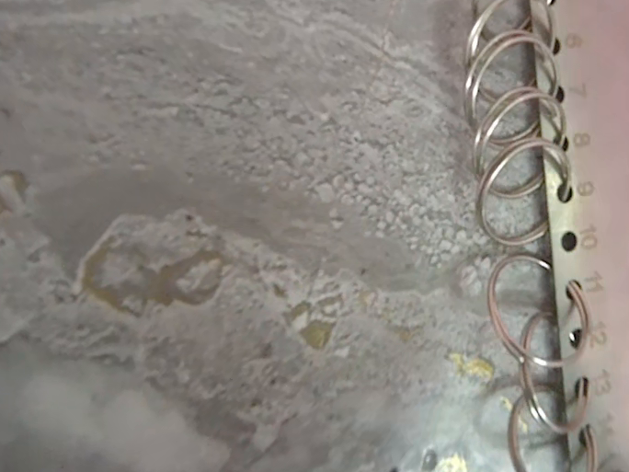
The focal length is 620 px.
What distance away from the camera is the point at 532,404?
0.433 ft

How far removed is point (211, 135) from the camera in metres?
0.120

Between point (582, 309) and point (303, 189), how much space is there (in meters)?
0.066

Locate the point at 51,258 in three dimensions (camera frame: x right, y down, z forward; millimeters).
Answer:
(-40, 2, 119)

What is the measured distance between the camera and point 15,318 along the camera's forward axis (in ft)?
0.391

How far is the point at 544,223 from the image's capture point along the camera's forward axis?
0.129 m

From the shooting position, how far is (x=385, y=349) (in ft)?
0.418

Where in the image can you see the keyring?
(566, 145)

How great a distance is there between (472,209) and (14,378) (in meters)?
0.082

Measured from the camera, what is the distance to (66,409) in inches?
4.79

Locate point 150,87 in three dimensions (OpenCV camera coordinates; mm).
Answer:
(-27, -24, 118)

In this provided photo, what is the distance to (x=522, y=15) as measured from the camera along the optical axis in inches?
4.89

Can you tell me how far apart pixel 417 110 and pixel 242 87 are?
0.033 metres

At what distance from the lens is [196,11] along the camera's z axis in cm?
11.7

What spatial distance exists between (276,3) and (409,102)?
0.099 ft
